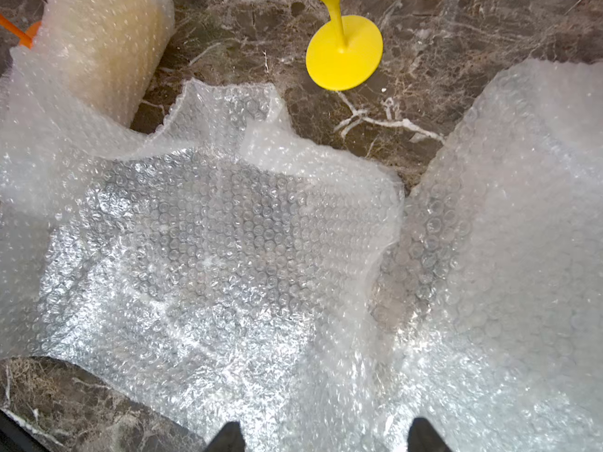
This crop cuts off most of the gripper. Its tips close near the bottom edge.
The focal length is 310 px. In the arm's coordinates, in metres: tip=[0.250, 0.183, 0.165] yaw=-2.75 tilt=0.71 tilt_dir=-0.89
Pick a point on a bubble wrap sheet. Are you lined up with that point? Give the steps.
Bubble wrap sheet: pixel (555, 316)
Where the gripper would land, going straight down: (372, 373)
Error right in the image ≈ 0.129 m
Error up in the image ≈ 0.041 m
Image right, in the arm's axes = (cos(yaw), sin(yaw)) = (cos(-2.75), sin(-2.75)) = (-0.924, -0.382)
Image up, in the arm's axes = (-sin(yaw), cos(yaw)) = (0.382, -0.924)
Move = error right × image right + error up × image up = 0.129 × (-0.924, -0.382) + 0.041 × (0.382, -0.924) = (-0.104, -0.087) m
New position = tip + move = (0.250, 0.183) + (-0.104, -0.087) = (0.146, 0.096) m
Distance to move = √((-0.104)² + (-0.087)²) = 0.136 m
Lined up (within 0.02 m)? 0.136 ≥ 0.02, so no
